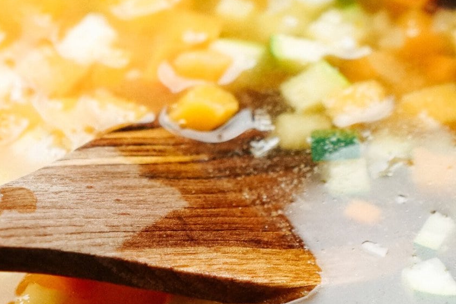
Could you tell me how long the diced carrot located at x=204, y=106 is in the real world, in inches?

roughly 0.7 inches

